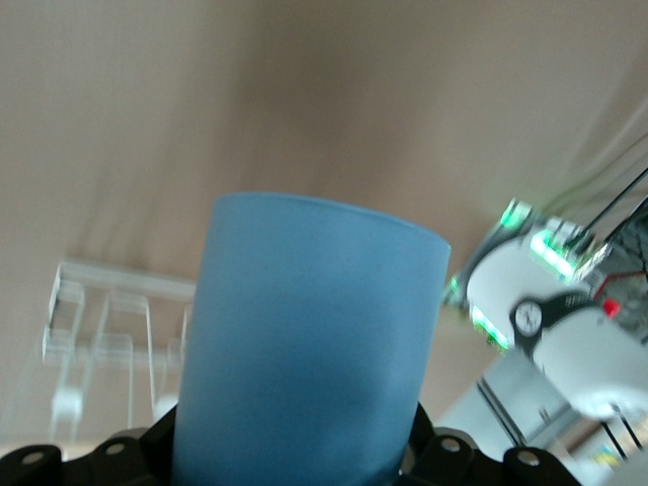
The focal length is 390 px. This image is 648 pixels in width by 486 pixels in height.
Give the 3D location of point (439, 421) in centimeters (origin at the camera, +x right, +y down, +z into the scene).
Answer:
(25.7, 39.8, 89.1)

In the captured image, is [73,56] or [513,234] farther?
[513,234]

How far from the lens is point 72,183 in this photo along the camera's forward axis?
1.200 ft

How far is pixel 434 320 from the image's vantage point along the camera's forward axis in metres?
0.12

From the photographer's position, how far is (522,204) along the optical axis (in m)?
0.55

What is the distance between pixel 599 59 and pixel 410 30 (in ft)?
0.81

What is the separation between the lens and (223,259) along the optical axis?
0.10 metres

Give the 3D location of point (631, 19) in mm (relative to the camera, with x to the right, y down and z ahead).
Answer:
(335, -251, 432)

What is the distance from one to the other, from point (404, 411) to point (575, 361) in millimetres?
461

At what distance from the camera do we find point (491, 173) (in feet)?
1.66

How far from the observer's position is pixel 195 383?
104 millimetres

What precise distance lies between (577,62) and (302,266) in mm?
505

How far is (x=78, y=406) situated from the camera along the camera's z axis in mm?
320

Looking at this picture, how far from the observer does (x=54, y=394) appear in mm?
513

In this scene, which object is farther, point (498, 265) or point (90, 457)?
point (498, 265)

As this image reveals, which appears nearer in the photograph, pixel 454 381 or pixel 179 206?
pixel 179 206

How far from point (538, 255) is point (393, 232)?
1.820 feet

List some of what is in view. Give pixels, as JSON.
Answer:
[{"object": "wire prongs", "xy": [106, 334]}]
